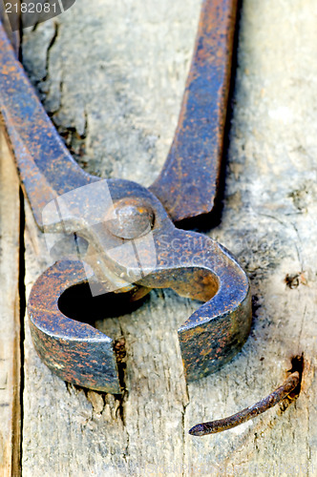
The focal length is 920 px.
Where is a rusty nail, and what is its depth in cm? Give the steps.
Pixel: (248, 410)
Edge pixels: (192, 435), (300, 382)
Span in the image = √((300 − 192)² + (435 − 382)²) = 120 px
Real span ≈ 3.2 cm
Depth = focal length × real span / span in the image = 920 × 3.2 / 120 = 24.5 cm
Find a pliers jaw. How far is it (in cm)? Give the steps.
Pixel: (152, 271)
Edge pixels: (28, 311), (243, 273)
Span in the image = √((243 − 28)² + (311 − 273)²) = 218 px
Real span ≈ 6.2 cm
Depth = focal length × real span / span in the image = 920 × 6.2 / 218 = 26.2 cm
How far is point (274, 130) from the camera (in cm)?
30.8
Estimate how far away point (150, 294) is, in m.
0.279
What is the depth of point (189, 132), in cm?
28.9
